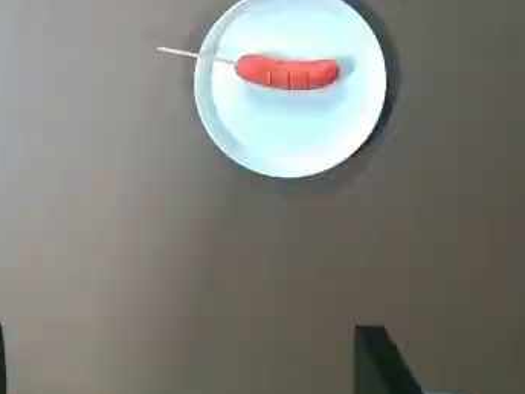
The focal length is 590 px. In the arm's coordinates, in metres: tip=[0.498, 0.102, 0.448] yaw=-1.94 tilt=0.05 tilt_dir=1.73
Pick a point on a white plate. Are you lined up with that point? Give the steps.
White plate: at (276, 132)
Where the gripper would land: (227, 116)
Gap right in the image ≈ 0.049 m
Gap up in the image ≈ -0.016 m
Image right, in the arm's axes = (cos(yaw), sin(yaw)) = (cos(-1.94), sin(-1.94)) = (-0.361, -0.933)
Image up, in the arm's axes = (-sin(yaw), cos(yaw)) = (0.933, -0.361)
Move = gap right · image right + gap up · image up = 0.049 · (-0.361, -0.933) + (-0.016) · (0.933, -0.361) = (-0.033, -0.040) m
Goal = tip + move = (0.498, 0.102) + (-0.033, -0.040) = (0.465, 0.062) m
Length of the move = √((-0.033)² + (-0.040)²) = 0.052 m
Lined up (within 0.02 m)? 0.052 ≥ 0.02, so no
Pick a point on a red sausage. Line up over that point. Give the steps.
Red sausage: at (266, 71)
Where the gripper would land: (227, 116)
Gap right in the image ≈ 0.038 m
Gap up in the image ≈ 0.047 m
Image right, in the arm's axes = (cos(yaw), sin(yaw)) = (cos(-1.94), sin(-1.94)) = (-0.361, -0.933)
Image up, in the arm's axes = (-sin(yaw), cos(yaw)) = (0.933, -0.361)
Move = gap right · image right + gap up · image up = 0.038 · (-0.361, -0.933) + 0.047 · (0.933, -0.361) = (0.030, -0.052) m
Goal = tip + move = (0.498, 0.102) + (0.030, -0.052) = (0.528, 0.050) m
Length of the move = √(0.030² + (-0.052)²) = 0.060 m
Lined up before moving (within 0.02 m)? 0.060 ≥ 0.02, so no
